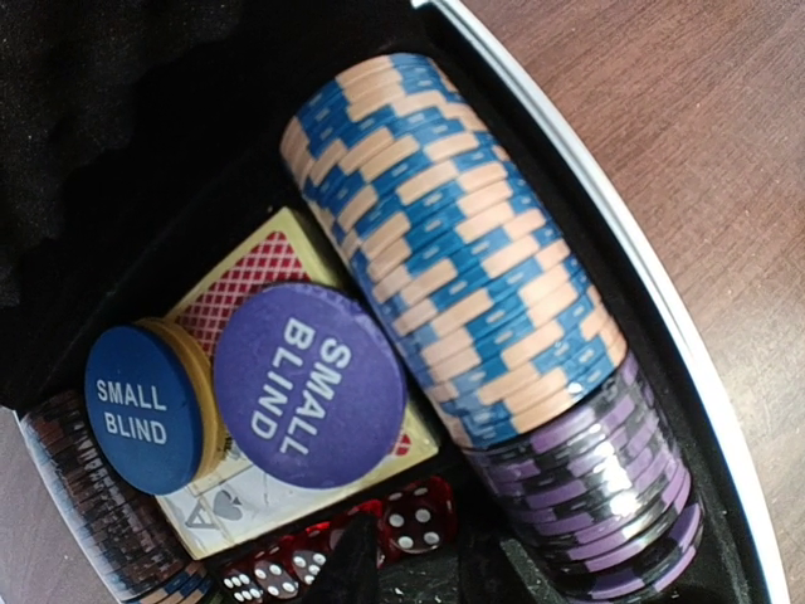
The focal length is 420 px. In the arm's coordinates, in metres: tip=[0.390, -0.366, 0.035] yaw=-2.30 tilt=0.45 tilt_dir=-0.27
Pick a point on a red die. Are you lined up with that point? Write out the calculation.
Red die: at (420, 522)
Going straight down, the gripper lands at: (420, 527)
Offset right in the picture ≈ 0.000 m
Offset up in the picture ≈ 0.001 m
Picture right, in the arm's axes = (cos(yaw), sin(yaw)) = (cos(-2.30), sin(-2.30)) = (-0.666, -0.746)
Picture up, in the arm's axes = (-sin(yaw), cos(yaw)) = (0.746, -0.666)
Move = offset right * picture right + offset up * picture up = 0.000 * (-0.666, -0.746) + 0.001 * (0.746, -0.666) = (0.001, -0.001) m
Goal = tip + move = (0.390, -0.366) + (0.001, -0.001) = (0.391, -0.367) m
Length of the move = sqrt(0.001^2 + (-0.001)^2) = 0.001 m
Lined up (within 0.02 m)? 0.001 < 0.02, so yes
